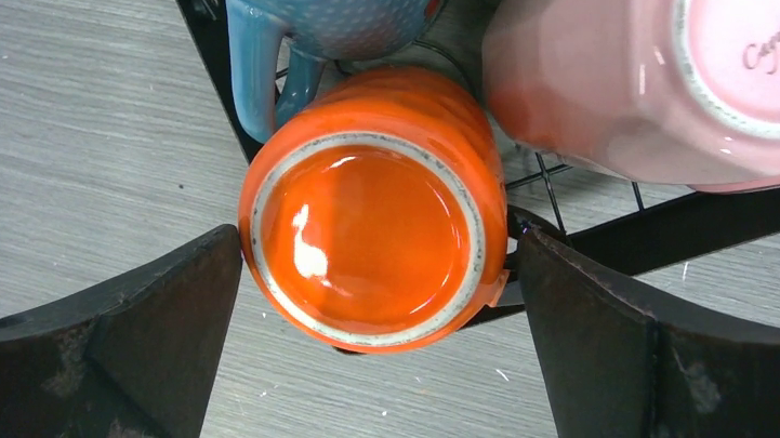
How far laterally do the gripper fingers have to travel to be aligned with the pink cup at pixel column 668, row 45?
0.058 m to the right or so.

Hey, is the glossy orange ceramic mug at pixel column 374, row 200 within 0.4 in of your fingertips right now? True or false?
False

